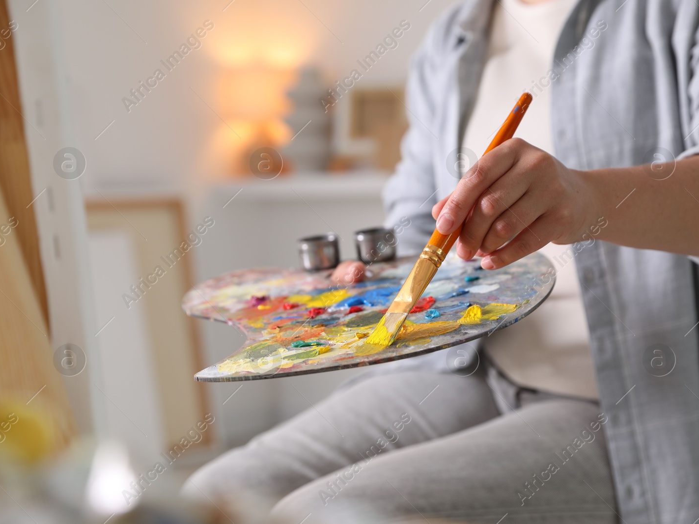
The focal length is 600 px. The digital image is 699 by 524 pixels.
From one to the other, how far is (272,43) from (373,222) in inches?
32.4

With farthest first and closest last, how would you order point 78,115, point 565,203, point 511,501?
point 78,115 > point 511,501 > point 565,203

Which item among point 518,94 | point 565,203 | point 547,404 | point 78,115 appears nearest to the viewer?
point 565,203

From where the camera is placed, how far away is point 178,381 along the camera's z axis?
2.15 metres

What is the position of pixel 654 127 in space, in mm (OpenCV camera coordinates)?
(411, -181, 794)

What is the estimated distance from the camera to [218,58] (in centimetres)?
227

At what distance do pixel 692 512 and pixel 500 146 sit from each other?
55 cm

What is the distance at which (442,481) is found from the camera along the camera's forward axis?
677 mm

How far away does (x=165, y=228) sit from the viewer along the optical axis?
2.13 m

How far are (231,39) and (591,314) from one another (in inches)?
75.0

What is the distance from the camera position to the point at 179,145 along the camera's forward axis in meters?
2.23

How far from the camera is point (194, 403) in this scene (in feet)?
7.11

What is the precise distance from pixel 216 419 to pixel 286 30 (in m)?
1.48

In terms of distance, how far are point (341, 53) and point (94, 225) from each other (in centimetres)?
105

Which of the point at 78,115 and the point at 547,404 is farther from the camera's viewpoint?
the point at 78,115

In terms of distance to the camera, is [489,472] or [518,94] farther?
[518,94]

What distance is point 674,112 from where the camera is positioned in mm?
776

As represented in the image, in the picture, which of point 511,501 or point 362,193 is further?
point 362,193

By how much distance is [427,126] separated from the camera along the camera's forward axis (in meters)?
1.11

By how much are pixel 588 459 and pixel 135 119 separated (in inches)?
73.4

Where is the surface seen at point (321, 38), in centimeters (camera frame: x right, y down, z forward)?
(-10, -83, 221)

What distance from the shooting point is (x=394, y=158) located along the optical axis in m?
2.00

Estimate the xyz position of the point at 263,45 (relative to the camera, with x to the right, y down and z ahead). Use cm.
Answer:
(-33, -82, 228)
